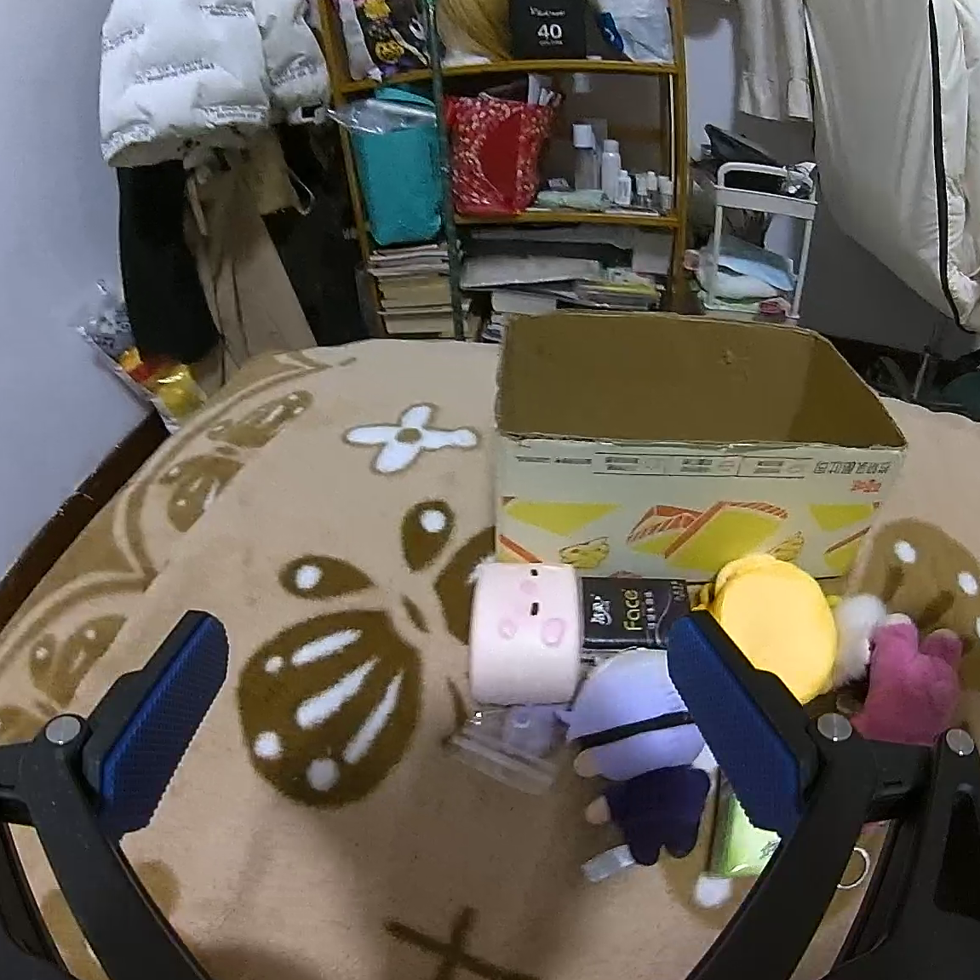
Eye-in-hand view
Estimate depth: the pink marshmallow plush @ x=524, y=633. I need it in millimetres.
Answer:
232 millimetres
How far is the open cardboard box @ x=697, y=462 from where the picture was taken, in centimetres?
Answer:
23.2 centimetres
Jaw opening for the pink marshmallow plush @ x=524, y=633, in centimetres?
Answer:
5.3 centimetres
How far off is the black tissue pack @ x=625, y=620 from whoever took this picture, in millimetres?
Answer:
261 millimetres
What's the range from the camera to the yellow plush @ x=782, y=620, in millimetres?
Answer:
228 millimetres
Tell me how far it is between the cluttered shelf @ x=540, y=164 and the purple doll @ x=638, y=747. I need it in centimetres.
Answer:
106.5 centimetres
